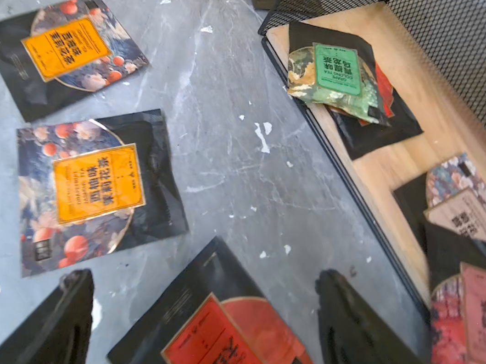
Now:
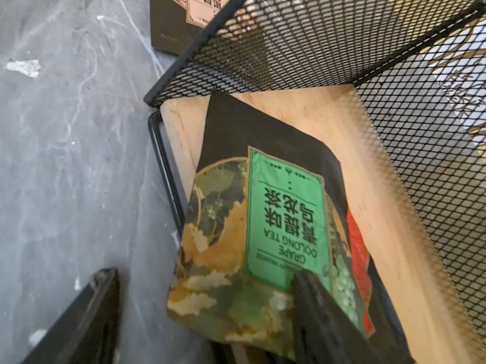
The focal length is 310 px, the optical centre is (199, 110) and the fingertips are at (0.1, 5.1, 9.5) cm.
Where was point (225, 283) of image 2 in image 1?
[308, 88]
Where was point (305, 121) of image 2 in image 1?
[346, 27]
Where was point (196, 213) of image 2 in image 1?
[292, 67]
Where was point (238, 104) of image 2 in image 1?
[304, 25]
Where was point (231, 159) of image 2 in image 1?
[305, 47]
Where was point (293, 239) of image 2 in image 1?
[339, 73]
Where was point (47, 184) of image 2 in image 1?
[229, 70]
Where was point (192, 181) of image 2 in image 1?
[288, 57]
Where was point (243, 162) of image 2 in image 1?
[311, 48]
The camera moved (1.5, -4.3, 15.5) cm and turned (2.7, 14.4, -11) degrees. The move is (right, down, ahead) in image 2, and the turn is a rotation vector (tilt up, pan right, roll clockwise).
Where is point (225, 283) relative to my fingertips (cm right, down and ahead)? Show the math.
Match in image 1: (308, 88)
Lens distortion: small, but non-square pixels can throw off triangulation
Depth by eye ≈ 9.0 cm
Right of the camera ≈ 0.7 cm
Down from the camera ≈ 4.7 cm
Offset = (right, down, depth) - fingertips = (0.7, 4.7, 9.0) - (0.1, 5.1, 9.5) = (0.6, -0.4, -0.5) cm
Between the fingers? yes
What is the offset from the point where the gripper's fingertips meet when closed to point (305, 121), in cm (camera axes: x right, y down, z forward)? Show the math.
Match in image 1: (346, 27)
Lens distortion: small, but non-square pixels can throw off triangulation
Depth by eye ≈ 18.3 cm
Right of the camera = (x - centre x) * depth / focal length = (305 - 199) * 18.3 / 310 = 6.3 cm
Down from the camera = (y - centre y) * depth / focal length = (121 - 110) * 18.3 / 310 = 0.6 cm
Offset = (right, down, depth) - fingertips = (6.3, 0.6, 18.3) - (0.1, 5.1, 9.5) = (6.2, -4.5, 8.8) cm
Between the fingers? no
